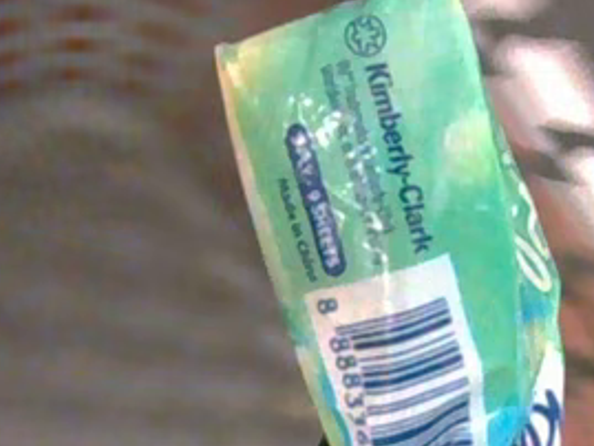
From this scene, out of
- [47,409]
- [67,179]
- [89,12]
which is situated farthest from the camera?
[67,179]

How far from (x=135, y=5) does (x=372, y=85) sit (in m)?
0.231

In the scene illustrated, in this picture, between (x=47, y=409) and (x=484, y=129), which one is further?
(x=47, y=409)

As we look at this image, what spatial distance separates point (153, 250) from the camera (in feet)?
1.128

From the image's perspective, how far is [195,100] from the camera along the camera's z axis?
325 mm

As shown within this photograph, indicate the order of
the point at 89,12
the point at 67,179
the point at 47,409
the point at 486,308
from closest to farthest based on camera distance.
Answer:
the point at 486,308 → the point at 89,12 → the point at 47,409 → the point at 67,179

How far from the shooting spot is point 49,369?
0.319 metres

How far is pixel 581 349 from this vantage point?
8.52 inches

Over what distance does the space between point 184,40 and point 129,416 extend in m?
0.159

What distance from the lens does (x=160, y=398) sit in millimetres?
330

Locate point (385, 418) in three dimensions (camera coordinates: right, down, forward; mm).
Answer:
(9, 20, 73)

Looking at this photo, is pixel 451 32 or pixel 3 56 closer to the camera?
pixel 451 32

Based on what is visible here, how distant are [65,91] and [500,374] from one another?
11.85 inches

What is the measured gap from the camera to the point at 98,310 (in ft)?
1.082

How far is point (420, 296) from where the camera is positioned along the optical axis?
72 mm

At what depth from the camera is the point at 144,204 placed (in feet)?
1.139

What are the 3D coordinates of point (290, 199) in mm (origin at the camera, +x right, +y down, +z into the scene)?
(0, -2, 75)

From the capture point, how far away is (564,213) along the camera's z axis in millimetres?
210

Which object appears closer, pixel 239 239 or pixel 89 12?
pixel 89 12

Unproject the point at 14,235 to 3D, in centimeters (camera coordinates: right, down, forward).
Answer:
(-11.6, 0.5, 32.6)

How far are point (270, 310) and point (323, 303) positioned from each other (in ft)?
0.933

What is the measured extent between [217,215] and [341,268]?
11.22 inches

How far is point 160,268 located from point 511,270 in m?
0.283
